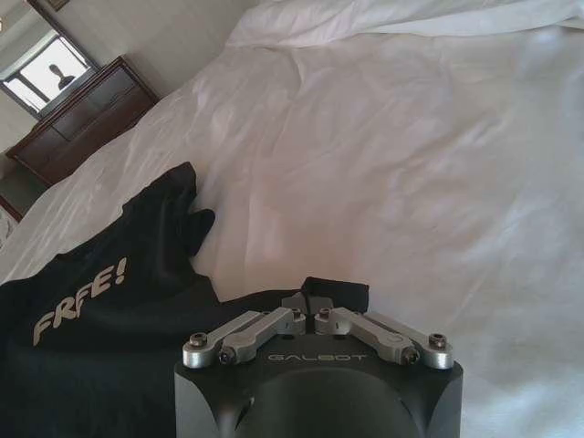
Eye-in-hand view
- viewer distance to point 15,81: 2.898 metres
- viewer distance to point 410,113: 0.377 metres
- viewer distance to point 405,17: 0.468 metres
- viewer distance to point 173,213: 0.509 metres
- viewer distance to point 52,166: 2.843 metres
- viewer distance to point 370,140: 0.383 metres
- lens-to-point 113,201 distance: 0.794 metres
